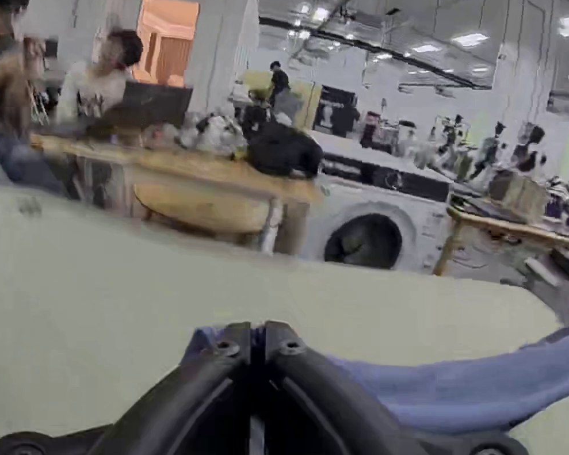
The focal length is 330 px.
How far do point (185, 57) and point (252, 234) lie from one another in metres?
5.31

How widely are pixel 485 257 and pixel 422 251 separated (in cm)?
241.7

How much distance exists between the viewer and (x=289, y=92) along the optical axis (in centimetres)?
536.9

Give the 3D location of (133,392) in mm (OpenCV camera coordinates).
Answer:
(-205, 243, 401)

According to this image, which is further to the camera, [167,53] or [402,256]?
[167,53]

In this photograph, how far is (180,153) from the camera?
1.04 meters

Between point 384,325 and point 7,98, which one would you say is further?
point 7,98

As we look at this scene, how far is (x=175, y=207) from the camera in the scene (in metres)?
1.36

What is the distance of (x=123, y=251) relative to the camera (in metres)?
0.72

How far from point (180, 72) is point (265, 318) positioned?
590.6cm

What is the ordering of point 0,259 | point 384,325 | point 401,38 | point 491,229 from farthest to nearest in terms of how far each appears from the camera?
1. point 401,38
2. point 491,229
3. point 384,325
4. point 0,259

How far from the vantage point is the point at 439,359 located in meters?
0.65

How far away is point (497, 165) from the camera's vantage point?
4555mm

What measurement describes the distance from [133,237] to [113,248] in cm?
8.5

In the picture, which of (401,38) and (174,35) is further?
(401,38)

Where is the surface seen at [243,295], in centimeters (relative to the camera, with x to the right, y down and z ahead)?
(-8.9, 15.3, 72.4)

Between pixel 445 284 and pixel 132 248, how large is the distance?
3.163ft

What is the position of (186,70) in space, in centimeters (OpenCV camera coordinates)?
(-173.5, -280.0, 522.2)

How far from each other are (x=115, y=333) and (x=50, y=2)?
5.75m

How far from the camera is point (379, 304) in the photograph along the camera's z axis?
2.734 ft

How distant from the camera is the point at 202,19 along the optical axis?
4.86 metres

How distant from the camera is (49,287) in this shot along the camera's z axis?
513 millimetres

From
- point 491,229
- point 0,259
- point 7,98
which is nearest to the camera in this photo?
point 0,259
